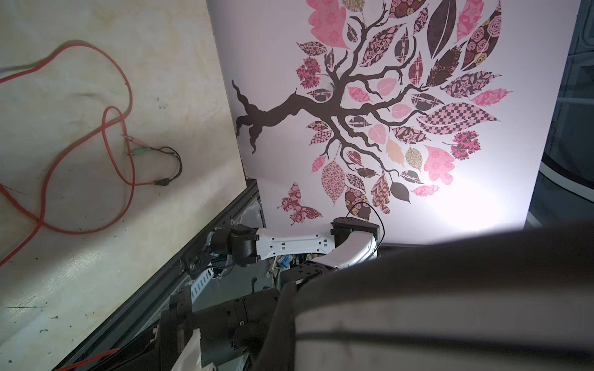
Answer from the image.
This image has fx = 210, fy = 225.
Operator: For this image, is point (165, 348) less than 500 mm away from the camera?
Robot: Yes
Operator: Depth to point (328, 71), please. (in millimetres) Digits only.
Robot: 653
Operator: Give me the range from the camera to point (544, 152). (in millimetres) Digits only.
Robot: 632
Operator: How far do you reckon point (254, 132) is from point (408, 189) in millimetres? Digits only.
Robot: 587
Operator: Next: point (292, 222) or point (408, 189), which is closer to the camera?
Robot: point (408, 189)
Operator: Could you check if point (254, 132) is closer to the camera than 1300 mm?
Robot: Yes
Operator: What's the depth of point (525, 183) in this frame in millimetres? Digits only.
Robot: 639
